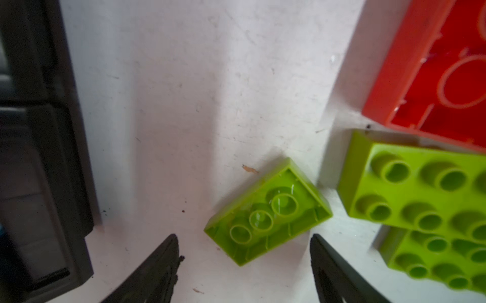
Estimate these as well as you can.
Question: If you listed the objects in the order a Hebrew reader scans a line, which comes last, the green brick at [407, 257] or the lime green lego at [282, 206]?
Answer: the lime green lego

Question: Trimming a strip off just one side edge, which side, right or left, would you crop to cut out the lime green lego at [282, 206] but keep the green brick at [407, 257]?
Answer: left

